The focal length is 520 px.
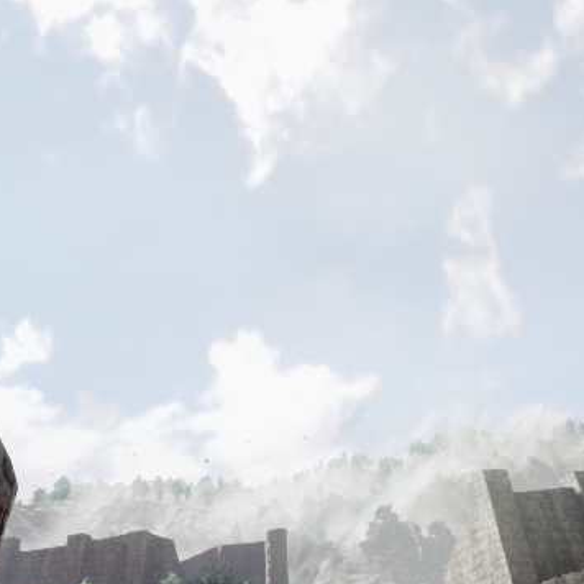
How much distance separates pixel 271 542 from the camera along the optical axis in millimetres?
45193

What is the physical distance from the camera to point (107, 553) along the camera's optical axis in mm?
41193

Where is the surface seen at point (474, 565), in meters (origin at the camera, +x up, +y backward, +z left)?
(-13.16, -25.19, -9.07)

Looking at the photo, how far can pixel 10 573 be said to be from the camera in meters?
40.9

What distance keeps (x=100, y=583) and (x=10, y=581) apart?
6.09 m

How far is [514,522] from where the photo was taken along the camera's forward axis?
23189 millimetres

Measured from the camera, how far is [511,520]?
23204 mm

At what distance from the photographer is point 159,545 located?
41.4 meters

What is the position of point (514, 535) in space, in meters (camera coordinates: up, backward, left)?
(-10.80, -22.84, -10.06)

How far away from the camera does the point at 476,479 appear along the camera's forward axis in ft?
81.7

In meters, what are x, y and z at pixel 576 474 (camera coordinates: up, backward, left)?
(-9.07, -24.90, -14.28)

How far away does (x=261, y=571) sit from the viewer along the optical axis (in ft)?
159

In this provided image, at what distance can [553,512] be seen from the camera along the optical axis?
2406 centimetres
